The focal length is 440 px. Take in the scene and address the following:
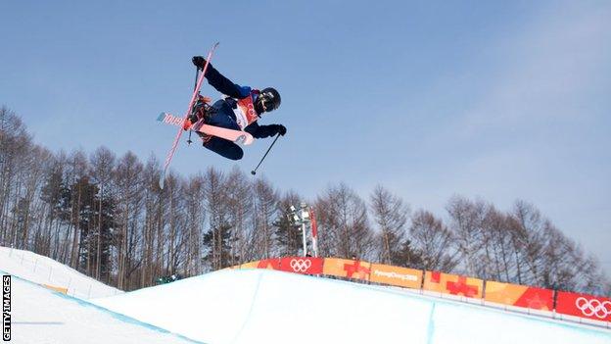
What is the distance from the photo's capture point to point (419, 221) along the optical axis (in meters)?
42.7

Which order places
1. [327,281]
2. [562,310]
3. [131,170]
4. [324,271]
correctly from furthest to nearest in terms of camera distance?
[131,170], [324,271], [562,310], [327,281]

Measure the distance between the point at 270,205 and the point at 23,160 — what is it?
22194 mm

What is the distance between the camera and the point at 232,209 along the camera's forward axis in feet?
141

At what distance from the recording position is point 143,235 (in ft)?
144

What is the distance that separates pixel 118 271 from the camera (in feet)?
134

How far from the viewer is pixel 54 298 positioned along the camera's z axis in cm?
805

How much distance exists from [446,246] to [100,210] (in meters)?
32.5

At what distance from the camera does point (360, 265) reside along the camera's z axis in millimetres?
21609

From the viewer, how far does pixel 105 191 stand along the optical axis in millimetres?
42875

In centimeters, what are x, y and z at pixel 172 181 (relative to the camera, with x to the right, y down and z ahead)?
(-1380, 102, 4547)

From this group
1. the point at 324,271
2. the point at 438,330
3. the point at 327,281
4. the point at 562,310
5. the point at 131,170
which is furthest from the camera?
the point at 131,170

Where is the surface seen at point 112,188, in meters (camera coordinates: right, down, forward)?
(-18.91, 1.63, 42.75)

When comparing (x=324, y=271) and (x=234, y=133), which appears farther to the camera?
(x=324, y=271)

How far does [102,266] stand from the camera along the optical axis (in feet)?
148

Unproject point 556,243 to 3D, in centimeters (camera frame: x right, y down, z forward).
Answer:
(2168, 617, 3775)

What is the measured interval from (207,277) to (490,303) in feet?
48.3

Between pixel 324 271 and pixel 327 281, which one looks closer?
pixel 327 281

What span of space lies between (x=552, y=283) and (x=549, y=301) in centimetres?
2290

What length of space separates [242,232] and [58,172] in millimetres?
18603

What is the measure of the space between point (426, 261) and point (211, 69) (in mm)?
37885

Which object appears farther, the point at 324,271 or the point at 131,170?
the point at 131,170
